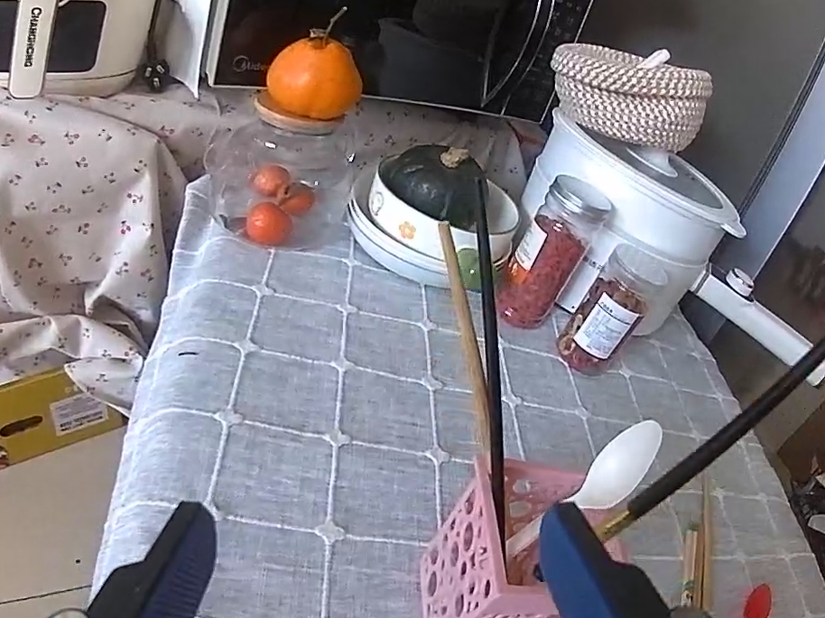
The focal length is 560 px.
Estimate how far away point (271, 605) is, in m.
0.277
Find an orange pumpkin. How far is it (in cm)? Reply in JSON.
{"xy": [311, 81], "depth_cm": 40.5}
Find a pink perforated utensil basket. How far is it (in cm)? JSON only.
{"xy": [477, 614], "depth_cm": 23.1}
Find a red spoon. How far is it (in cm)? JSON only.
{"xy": [758, 602], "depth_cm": 34.7}
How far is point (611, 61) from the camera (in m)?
0.444
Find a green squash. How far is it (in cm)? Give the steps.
Position in the image: (437, 179)
Edges: (390, 157), (480, 198)
Size in the image = sqrt((480 - 390)^2 + (198 - 157)^2) = 99 px
True size ≈ 9.4 cm
Distance = focal length * true size / size in the image = 560 * 9.4 / 99 = 53.2 cm
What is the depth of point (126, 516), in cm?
29.7
